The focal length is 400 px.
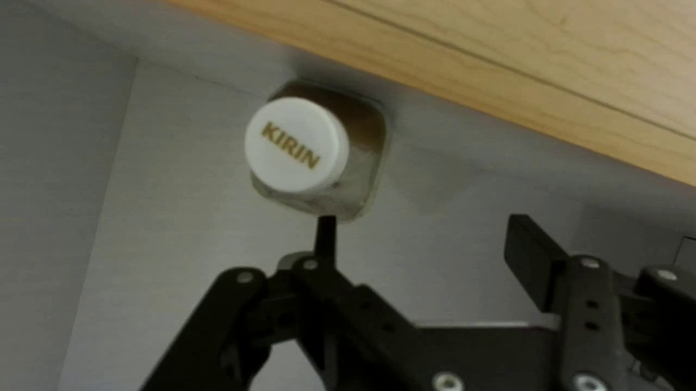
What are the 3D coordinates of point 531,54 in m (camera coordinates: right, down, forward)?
(0.060, -0.047, 0.132)

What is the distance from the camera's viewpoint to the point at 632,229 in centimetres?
45.0

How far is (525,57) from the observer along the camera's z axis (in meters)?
0.132

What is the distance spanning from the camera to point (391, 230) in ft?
1.395

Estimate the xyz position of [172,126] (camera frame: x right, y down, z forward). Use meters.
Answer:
(-0.174, -0.068, 0.388)

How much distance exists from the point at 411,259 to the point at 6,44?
1.198ft

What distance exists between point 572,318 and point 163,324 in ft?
1.387

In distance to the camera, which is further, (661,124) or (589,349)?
(661,124)

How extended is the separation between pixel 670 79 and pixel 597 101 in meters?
0.030

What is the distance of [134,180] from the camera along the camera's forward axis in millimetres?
393

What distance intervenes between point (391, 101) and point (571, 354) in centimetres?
11.7

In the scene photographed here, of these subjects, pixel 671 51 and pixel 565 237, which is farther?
pixel 565 237

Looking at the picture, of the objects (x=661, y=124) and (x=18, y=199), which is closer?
(x=661, y=124)

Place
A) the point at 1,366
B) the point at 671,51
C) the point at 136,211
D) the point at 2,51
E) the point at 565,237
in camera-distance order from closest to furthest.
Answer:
the point at 671,51 < the point at 2,51 < the point at 1,366 < the point at 136,211 < the point at 565,237

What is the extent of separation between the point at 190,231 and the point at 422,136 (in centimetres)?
26.0

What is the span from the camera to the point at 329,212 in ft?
0.554

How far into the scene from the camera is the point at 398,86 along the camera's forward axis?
0.439ft

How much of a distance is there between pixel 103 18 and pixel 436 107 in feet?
0.544

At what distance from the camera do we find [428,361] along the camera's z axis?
7.4 centimetres

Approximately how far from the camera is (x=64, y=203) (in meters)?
0.325

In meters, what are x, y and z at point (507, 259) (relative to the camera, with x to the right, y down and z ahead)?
(0.065, 0.026, 0.165)

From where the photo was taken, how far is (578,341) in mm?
81

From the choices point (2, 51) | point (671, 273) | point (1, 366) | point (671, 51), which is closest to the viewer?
point (671, 273)
